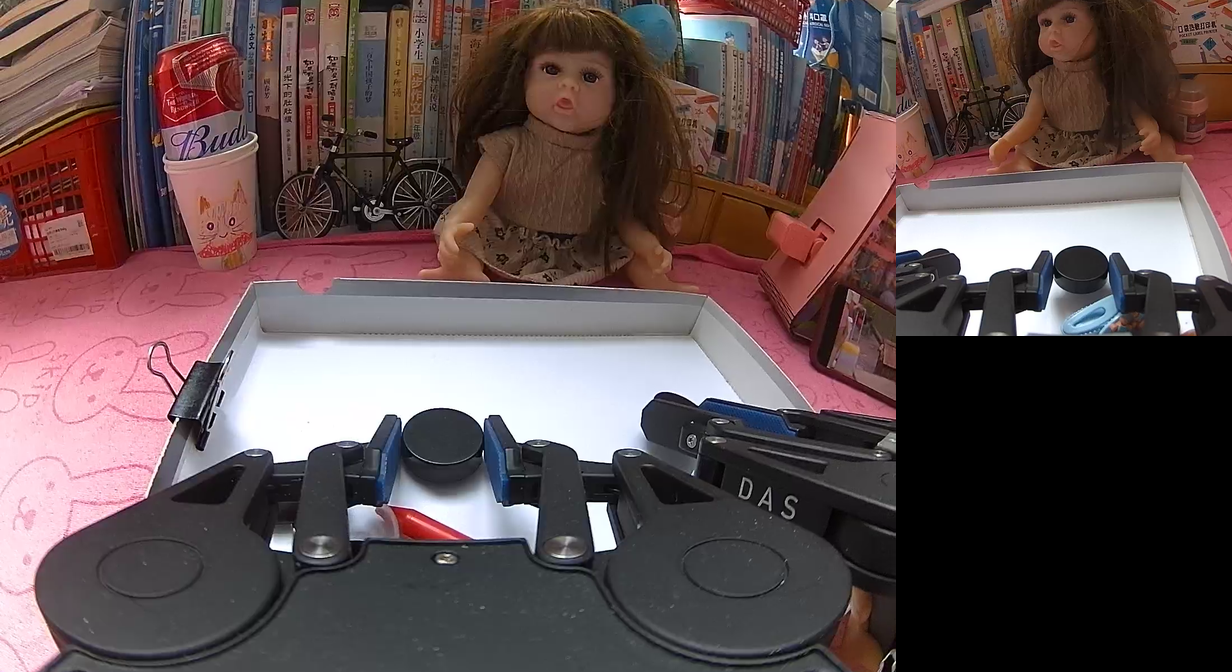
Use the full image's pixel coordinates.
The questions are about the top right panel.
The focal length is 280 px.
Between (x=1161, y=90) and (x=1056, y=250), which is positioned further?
(x=1161, y=90)

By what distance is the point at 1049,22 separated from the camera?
27.1 cm

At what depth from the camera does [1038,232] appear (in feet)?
0.746

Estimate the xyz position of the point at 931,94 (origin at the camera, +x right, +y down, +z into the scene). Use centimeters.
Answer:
(-21.5, -12.2, 41.6)

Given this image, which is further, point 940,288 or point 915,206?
point 915,206

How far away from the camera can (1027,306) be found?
9.4 centimetres

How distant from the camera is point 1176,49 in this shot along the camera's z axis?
0.334 m

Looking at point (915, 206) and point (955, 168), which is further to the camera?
point (955, 168)

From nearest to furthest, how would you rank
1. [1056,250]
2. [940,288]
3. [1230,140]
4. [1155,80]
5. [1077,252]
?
[940,288], [1077,252], [1056,250], [1155,80], [1230,140]

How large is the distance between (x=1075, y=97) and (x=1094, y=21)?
0.085 metres

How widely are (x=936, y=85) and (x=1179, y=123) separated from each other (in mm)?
358

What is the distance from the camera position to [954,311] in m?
0.068

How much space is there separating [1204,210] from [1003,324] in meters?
0.153

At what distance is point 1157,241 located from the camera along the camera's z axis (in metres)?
0.194

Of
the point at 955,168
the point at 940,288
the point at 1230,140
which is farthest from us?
the point at 955,168

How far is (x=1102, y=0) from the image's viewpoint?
0.767ft

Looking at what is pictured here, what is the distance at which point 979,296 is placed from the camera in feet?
0.270

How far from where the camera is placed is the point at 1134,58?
10.00 inches

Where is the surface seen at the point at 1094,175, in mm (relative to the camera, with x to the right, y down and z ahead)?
(26, 7, 241)

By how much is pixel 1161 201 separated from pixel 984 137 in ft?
0.933

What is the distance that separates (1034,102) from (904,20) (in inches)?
10.68

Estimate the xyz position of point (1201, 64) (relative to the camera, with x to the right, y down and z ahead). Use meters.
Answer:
(0.182, -0.142, 0.332)

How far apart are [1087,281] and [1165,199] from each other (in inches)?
5.17
